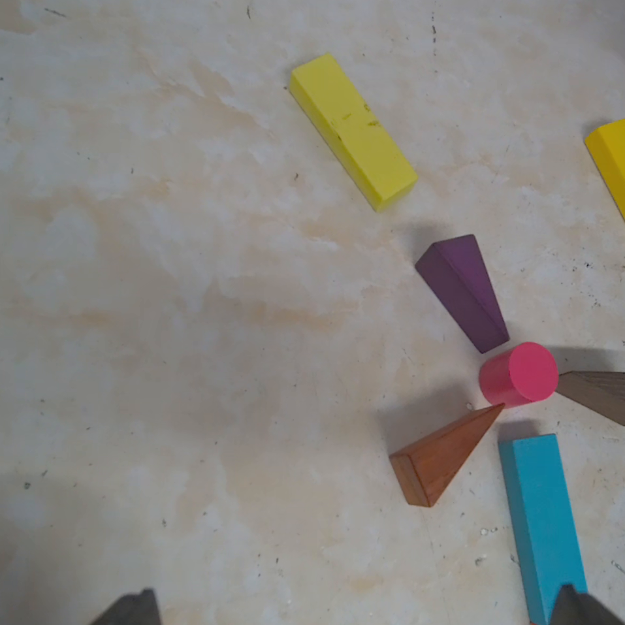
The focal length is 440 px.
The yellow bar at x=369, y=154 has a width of 32 mm.
